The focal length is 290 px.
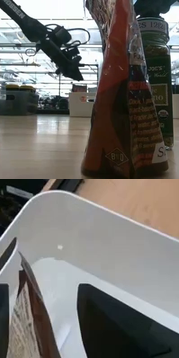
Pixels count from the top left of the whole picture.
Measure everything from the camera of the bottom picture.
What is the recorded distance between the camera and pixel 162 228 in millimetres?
309

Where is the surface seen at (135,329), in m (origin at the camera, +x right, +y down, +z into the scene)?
(0.010, 0.014, 0.075)

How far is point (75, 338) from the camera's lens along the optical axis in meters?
0.234

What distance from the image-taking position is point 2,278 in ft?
0.655

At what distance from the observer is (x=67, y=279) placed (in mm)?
256

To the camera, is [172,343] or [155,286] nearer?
[172,343]

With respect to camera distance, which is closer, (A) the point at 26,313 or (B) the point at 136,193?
(A) the point at 26,313

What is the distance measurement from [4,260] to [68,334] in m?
0.081

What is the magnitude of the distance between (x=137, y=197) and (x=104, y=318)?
0.846 ft

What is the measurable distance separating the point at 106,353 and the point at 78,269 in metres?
0.181

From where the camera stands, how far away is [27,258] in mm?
235

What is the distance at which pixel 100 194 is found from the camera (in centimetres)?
31.5

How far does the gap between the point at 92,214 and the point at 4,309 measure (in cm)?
13.9

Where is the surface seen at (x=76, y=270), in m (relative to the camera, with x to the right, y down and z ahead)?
(-0.013, 0.002, 0.262)

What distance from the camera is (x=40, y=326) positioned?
0.437ft

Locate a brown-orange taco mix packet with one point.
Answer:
(31, 347)

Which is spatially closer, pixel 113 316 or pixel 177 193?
pixel 113 316

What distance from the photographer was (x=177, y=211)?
1.061 ft
